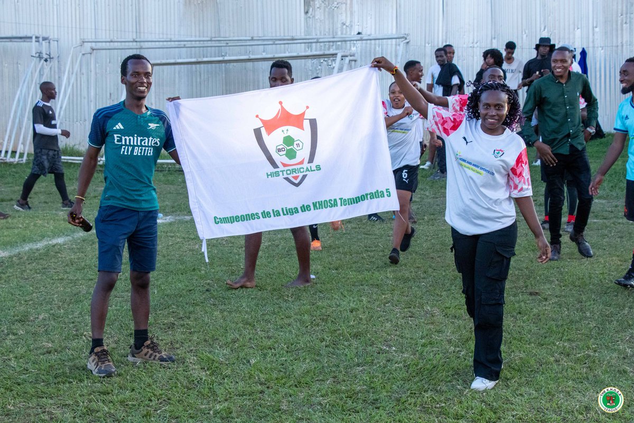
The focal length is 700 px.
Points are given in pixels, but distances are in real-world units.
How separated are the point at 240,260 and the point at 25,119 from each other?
1083 centimetres

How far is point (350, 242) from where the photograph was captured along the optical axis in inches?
336

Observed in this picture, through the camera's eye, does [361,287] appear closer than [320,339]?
No

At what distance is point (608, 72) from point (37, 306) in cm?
1403

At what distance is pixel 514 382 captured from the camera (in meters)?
4.17

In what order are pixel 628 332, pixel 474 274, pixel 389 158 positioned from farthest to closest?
pixel 389 158 > pixel 628 332 > pixel 474 274

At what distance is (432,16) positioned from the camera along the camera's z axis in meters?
16.7

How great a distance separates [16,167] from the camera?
16.0 meters

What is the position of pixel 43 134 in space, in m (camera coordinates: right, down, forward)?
(-4.46, -1.25, 11.34)

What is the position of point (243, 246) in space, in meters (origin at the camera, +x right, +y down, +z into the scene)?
(-0.89, 0.42, 8.49)

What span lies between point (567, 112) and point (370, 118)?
264 cm

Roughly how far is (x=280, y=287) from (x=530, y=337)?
2.41 metres

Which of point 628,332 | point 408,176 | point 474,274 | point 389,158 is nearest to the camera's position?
point 474,274

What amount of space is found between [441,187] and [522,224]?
3.40 m

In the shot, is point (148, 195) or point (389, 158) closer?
point (148, 195)

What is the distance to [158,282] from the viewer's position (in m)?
6.71

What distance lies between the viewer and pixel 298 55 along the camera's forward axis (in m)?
15.7

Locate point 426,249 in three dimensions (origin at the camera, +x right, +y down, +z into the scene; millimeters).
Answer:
(1248, 438, 7965)

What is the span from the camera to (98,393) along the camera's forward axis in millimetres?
4148

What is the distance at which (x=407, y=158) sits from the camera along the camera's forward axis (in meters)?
7.81

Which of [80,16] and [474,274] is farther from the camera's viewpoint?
[80,16]

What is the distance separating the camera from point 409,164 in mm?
7805

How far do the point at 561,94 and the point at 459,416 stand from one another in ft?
15.5
